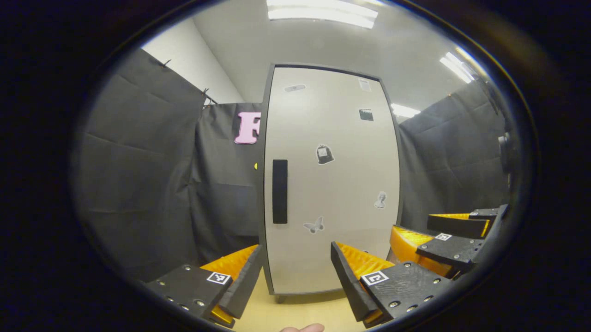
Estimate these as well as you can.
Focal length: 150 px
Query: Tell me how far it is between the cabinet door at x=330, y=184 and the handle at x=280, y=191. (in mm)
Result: Somewhere around 136 mm.
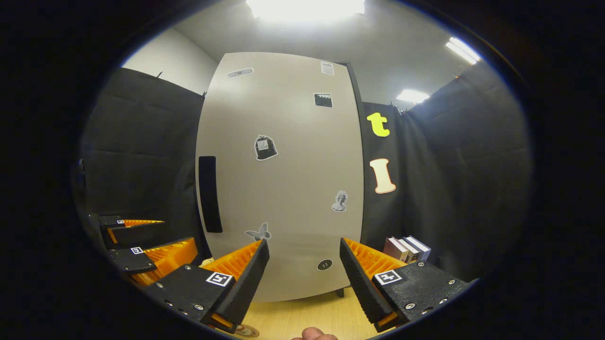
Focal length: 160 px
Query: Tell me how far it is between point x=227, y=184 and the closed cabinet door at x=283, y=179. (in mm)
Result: Somewhere around 104 mm.
